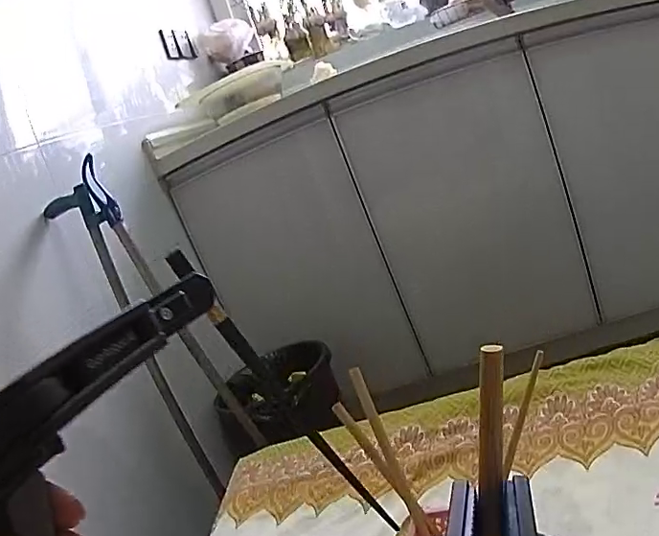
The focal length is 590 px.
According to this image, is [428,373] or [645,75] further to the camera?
[428,373]

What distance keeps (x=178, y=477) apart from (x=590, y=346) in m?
0.912

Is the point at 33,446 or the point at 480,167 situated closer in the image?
the point at 33,446

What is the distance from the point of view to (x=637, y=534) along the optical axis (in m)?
0.404

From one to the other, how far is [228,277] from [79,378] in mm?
1179

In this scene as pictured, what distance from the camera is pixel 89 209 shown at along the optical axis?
0.853m

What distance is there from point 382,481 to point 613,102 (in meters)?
0.864

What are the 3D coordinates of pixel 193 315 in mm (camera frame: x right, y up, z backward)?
(-61, -19, -258)

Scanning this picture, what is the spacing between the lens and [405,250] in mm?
1229

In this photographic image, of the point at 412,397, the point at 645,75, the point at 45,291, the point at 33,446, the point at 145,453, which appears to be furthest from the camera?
the point at 412,397

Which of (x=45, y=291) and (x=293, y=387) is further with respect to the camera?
(x=293, y=387)

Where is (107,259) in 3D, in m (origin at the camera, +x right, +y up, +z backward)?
(-0.348, 0.023, -0.876)

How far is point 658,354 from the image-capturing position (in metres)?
0.615

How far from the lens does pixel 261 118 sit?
3.905 feet

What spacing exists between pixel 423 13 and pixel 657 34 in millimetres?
792

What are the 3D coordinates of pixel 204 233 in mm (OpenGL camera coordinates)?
(-283, 81, -1310)

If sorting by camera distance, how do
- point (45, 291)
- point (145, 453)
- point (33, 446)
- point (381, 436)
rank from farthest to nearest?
point (145, 453)
point (45, 291)
point (381, 436)
point (33, 446)

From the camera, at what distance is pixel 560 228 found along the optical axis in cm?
114.8

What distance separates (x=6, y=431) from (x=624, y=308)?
126.6 centimetres

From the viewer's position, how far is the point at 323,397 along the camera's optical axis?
110.1 centimetres

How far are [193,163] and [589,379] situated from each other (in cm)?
94.5

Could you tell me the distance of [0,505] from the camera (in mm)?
158

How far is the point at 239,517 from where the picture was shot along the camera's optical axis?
27.01 inches
